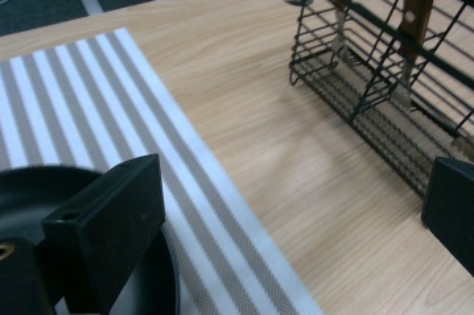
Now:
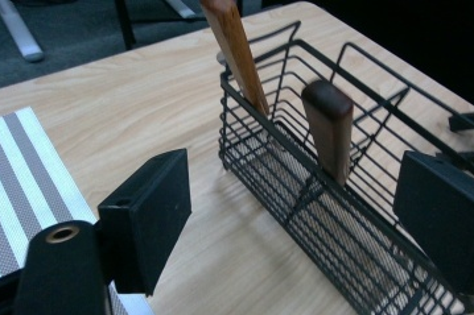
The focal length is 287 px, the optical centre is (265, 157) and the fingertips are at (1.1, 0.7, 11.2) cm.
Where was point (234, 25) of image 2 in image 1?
out of view
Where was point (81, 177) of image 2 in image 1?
[168, 81]
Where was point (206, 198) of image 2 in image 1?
[274, 105]
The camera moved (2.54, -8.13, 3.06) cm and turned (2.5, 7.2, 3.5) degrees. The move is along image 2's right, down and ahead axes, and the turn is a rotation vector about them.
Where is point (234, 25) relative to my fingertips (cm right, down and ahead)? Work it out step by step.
Match in image 1: out of view, so can't triangulate
Estimated depth ≈ 12.1 cm
Right of the camera = (x − centre x) × depth / focal length = (234 − 265) × 12.1 / 287 = -1.3 cm
Down from the camera = (y − centre y) × depth / focal length = (25 − 157) × 12.1 / 287 = -5.6 cm
Offset = (right, down, depth) − fingertips = (-1.3, -5.6, 12.1) − (1.1, 0.7, 11.2) = (-2.4, -6.3, 0.9) cm
Between the fingers? no
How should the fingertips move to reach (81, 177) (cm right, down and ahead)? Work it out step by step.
Match in image 1: (168, 81)
Lens distortion: small
Corrected for the turn = (168, 81) rotated by (-2.5, -7.2, -3.5) degrees = (123, 98)
Parallax in y = 98 − 177 = -79 px
Pixels from centre = 98 − 157 = -59 px
Depth = (focal length × move down − pixels from centre × move ahead) / parallax = (287 × (-8.13) − (-59) × 3.06) / (-79) = (-2333.31 − (-180.54)) / (-79) = -2152.77 / (-79) = 27.3 cm
Right of the camera ≈ -17.7 cm
Down from the camera ≈ 1.9 cm
Offset = (right, down, depth) − fingertips = (-17.7, 1.9, 27.3) − (1.1, 0.7, 11.2) = (-18.8, 1.2, 16.1) cm
Between the fingers? no
